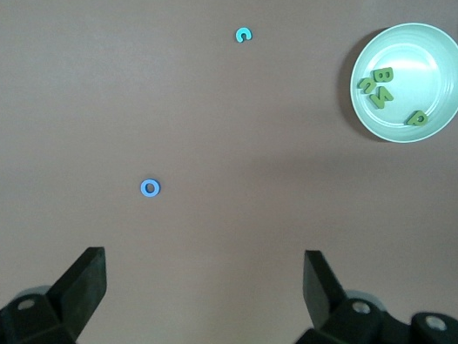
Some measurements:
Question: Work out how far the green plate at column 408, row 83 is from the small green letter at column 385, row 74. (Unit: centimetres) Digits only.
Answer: 4.8

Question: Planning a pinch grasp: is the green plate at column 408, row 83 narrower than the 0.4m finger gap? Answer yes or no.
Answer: yes

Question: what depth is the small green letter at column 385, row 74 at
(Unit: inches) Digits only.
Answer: 22.5

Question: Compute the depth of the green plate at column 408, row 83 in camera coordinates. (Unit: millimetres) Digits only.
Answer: 579

